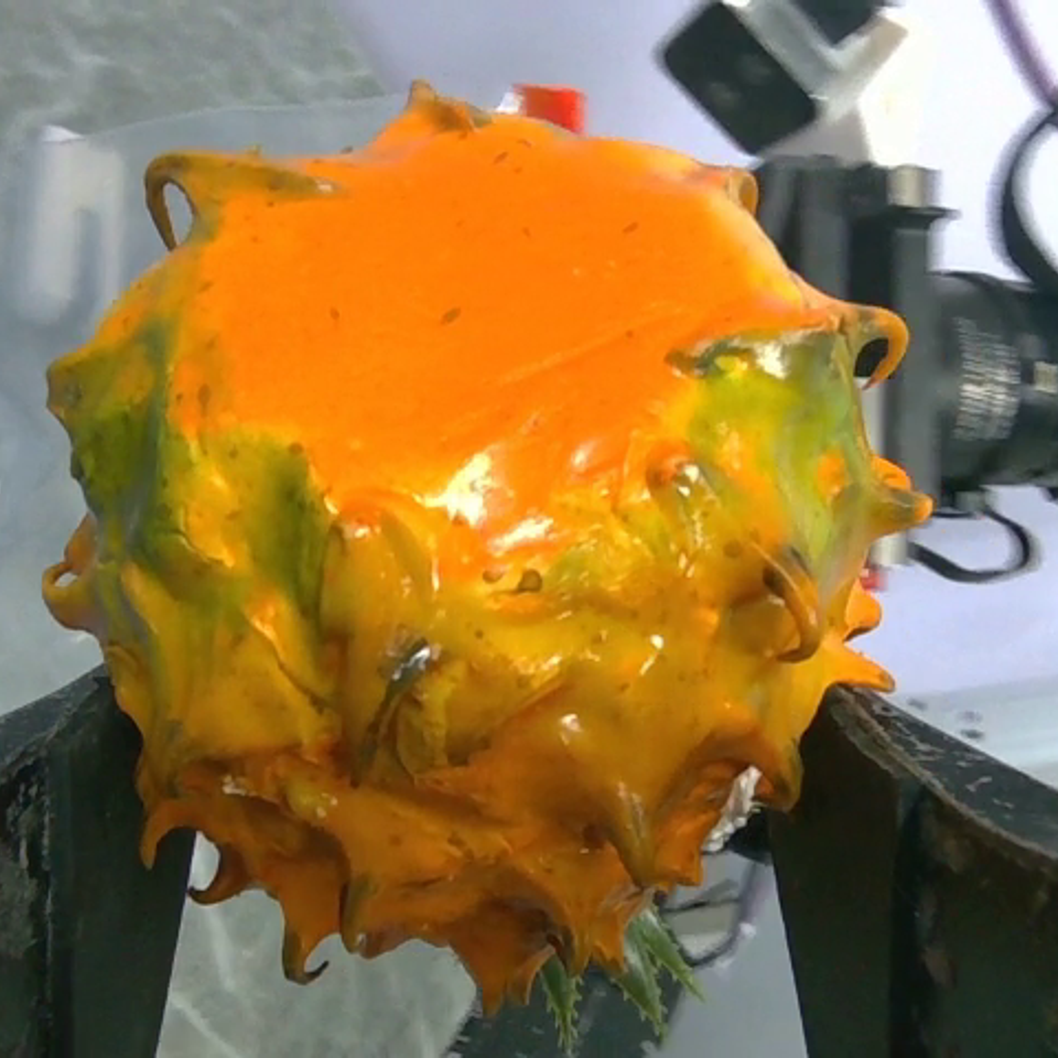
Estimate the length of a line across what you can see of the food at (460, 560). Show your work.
True size ≈ 8.4 cm
Endpoints: (370, 956), (558, 130)
Apparent size = √((558 - 370)² + (956 - 130)²) = 847 px
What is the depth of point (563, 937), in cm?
8.7
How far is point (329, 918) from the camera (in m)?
0.09
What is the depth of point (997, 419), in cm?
23.1
